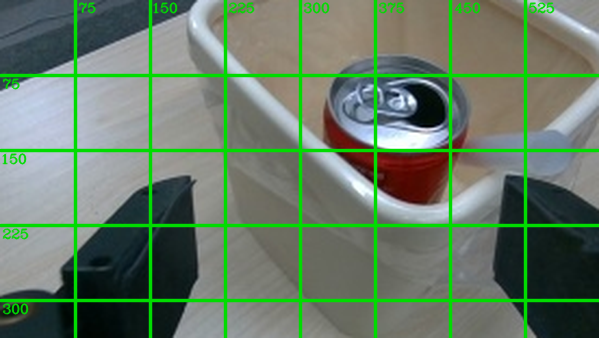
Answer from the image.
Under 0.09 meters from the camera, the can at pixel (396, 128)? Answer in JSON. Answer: {"value": false}
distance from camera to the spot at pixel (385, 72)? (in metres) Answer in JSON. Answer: {"value_m": 0.188}
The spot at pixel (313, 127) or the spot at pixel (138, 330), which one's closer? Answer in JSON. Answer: {"value": "spot at pixel (138, 330)"}
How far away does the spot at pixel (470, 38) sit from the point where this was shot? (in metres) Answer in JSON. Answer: {"value_m": 0.269}
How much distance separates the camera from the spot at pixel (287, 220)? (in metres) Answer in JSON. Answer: {"value_m": 0.240}
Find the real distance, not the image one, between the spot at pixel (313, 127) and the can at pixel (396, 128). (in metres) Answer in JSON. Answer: {"value_m": 0.151}
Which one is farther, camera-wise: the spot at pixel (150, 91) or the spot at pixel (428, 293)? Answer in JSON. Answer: {"value": "spot at pixel (150, 91)"}
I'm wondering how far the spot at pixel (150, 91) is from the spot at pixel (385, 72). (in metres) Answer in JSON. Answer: {"value_m": 0.265}
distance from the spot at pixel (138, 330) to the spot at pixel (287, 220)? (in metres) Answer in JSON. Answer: {"value_m": 0.169}
